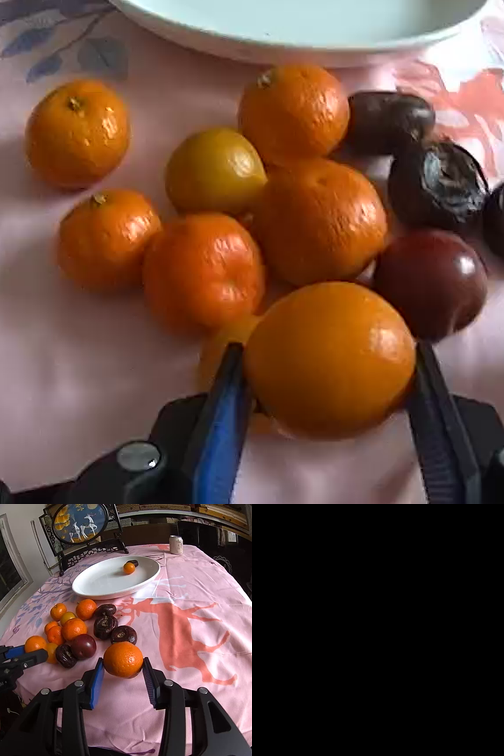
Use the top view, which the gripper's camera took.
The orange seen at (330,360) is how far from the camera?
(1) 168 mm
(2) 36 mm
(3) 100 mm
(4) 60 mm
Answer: (3) 100 mm
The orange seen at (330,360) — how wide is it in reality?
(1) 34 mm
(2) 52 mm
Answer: (1) 34 mm
